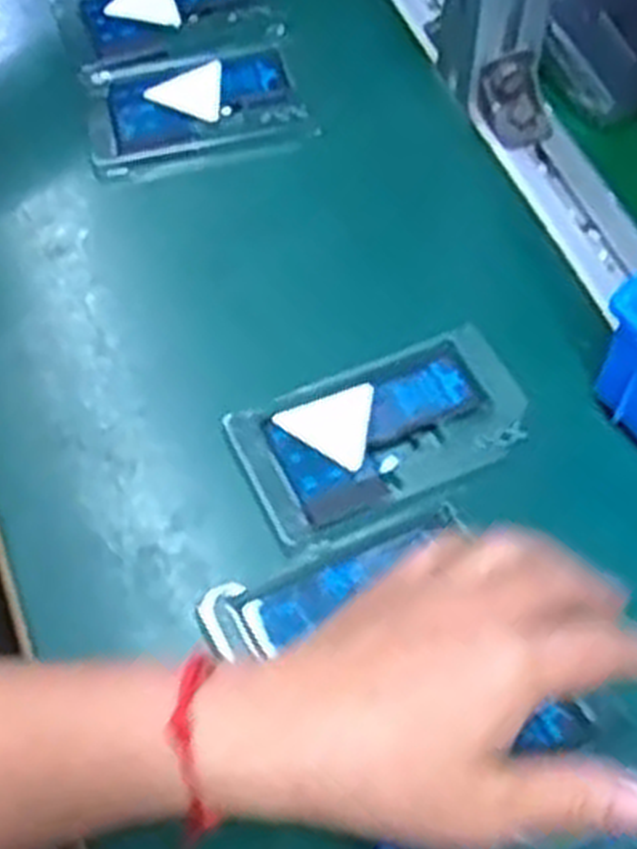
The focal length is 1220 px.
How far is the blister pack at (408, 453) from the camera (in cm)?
54.3
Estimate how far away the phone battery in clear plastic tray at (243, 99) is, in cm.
66.1
